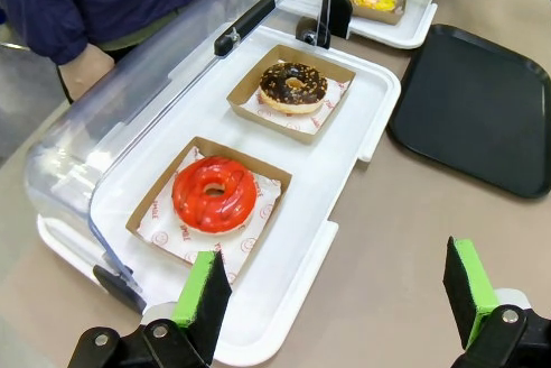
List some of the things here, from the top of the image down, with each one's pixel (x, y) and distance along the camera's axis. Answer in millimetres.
1. cardboard tray: [249, 84], 551 mm
2. chocolate donut: [289, 88], 551 mm
3. red donut: [214, 194], 428 mm

